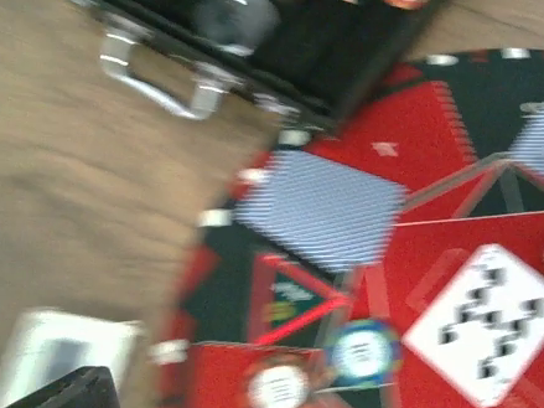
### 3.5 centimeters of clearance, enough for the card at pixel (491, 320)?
no

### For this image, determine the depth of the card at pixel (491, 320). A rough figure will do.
~12 inches

